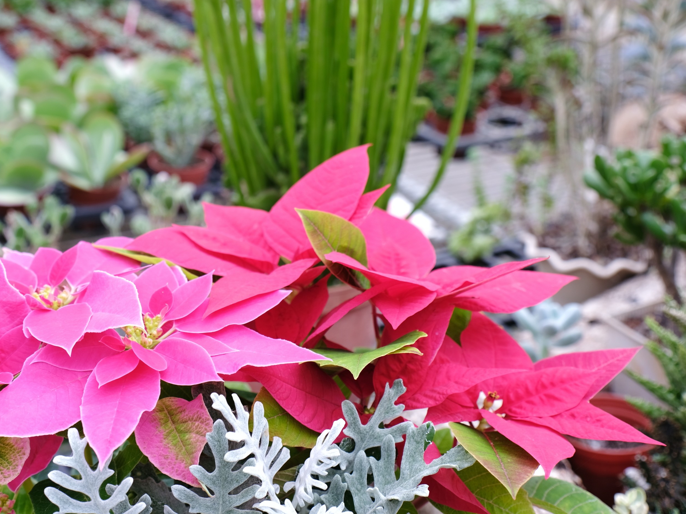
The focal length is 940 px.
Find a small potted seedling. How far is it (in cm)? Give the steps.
Pixel: (94, 159)
Edge pixels: (83, 205), (105, 114)
Size in the image = √((105 − 83)² + (205 − 114)²) = 94 px
True size ≈ 14.4 cm
Distance = focal length × true size / size in the image = 940 × 14.4 / 94 = 144.0 cm
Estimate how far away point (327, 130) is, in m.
0.977
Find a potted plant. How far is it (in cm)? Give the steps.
Pixel: (171, 116)
Edge pixels: (152, 58), (193, 183)
Size in the image = √((193 − 152)² + (183 − 58)²) = 132 px
True size ≈ 22.8 cm
Distance = focal length × true size / size in the image = 940 × 22.8 / 132 = 162.4 cm
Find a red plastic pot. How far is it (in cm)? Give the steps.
Pixel: (607, 458)
Edge pixels: (594, 495), (625, 400)
Size in the image = √((625 − 594)² + (495 − 400)²) = 100 px
True size ≈ 10.2 cm
Distance = focal length × true size / size in the image = 940 × 10.2 / 100 = 95.9 cm
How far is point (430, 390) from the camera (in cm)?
69.8
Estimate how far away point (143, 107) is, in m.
1.666
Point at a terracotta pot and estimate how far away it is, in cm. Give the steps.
Pixel: (582, 271)
Edge pixels: (525, 255), (642, 273)
Size in the image = √((642 − 525)² + (273 − 255)²) = 118 px
True size ≈ 16.0 cm
Distance = focal length × true size / size in the image = 940 × 16.0 / 118 = 127.5 cm
